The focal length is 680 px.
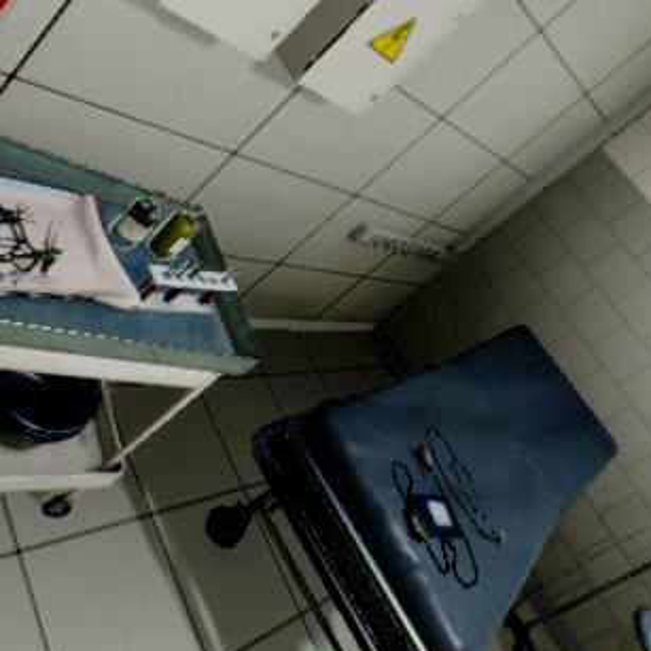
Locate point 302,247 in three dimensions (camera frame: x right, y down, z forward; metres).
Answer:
(-0.11, -0.37, 3.07)

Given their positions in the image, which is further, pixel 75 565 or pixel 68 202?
pixel 75 565

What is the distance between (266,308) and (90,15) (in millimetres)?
2118

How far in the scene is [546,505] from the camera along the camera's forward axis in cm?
278

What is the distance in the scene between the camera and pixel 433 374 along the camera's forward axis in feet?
8.97

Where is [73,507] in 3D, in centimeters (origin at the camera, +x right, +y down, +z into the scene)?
(-79, 55, 218)

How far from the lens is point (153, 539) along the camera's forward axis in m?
2.35

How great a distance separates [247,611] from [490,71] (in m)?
2.17

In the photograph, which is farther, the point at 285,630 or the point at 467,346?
the point at 467,346

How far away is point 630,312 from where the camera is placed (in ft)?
12.6

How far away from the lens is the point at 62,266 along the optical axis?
1458mm

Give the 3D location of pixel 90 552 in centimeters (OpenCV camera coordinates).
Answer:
(-71, 67, 214)

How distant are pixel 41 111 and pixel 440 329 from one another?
10.4 ft

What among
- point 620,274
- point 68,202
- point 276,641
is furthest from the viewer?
point 620,274

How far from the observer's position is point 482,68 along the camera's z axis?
251cm

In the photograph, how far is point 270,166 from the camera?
2374mm

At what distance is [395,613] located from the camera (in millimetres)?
1878

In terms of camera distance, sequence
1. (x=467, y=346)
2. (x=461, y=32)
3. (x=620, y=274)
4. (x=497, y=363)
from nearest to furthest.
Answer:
(x=461, y=32) < (x=497, y=363) < (x=620, y=274) < (x=467, y=346)

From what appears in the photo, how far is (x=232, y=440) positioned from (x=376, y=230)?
1.18m

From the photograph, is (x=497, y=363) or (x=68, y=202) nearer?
(x=68, y=202)

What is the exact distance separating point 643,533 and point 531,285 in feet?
4.70

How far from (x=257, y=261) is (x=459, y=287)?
1783 mm

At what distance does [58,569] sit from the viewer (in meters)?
2.03
